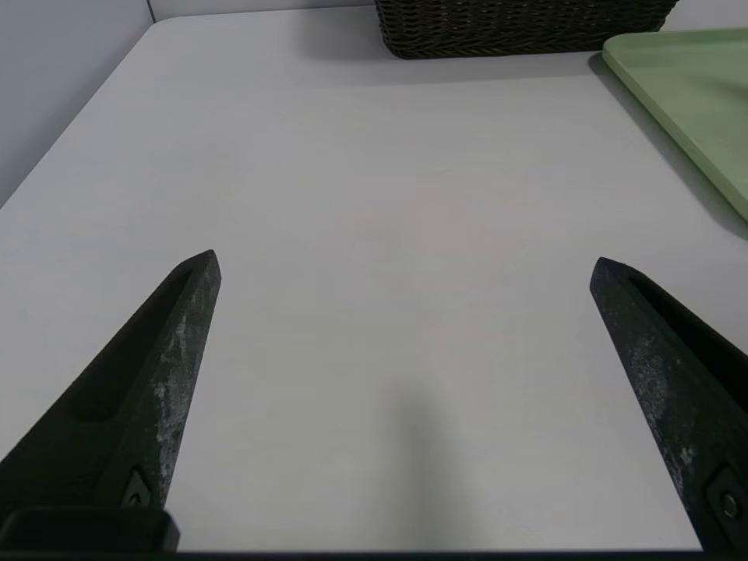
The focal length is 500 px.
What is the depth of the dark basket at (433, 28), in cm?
42.2
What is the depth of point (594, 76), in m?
0.40
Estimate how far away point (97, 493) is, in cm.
6.3
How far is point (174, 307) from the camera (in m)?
0.10
